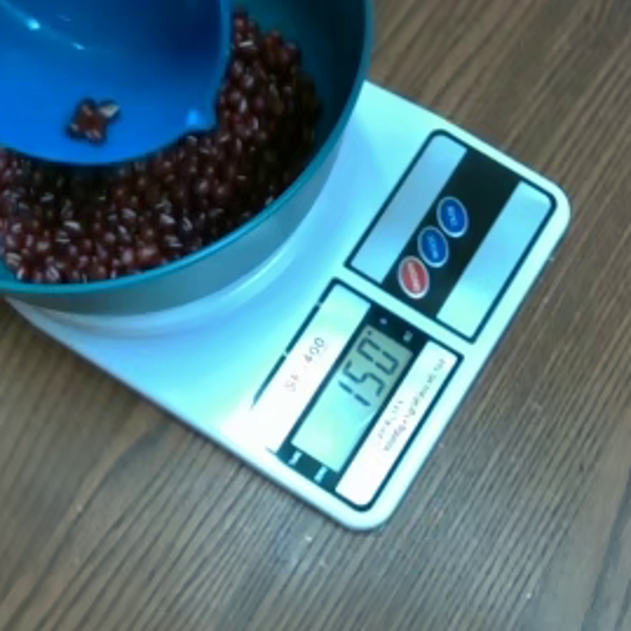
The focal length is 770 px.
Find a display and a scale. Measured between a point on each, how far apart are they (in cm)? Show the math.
Display: at (371, 369), depth ~ 27.6 cm
Scale: at (313, 364), depth ~ 27.7 cm
Offset across the image ~ 2.1 cm
Depth offset = 27.7 - 27.6 = 0.1 cm
Straight-line distance = sqrt(offset across the image**2 + depth offset**2) = sqrt(2.1**2 + 0.1**2) = 2.1 cm
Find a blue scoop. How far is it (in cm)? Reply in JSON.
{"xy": [17, 45], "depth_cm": 23.6}
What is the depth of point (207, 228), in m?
0.252
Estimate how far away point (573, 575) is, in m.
0.267
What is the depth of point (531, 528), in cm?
27.3
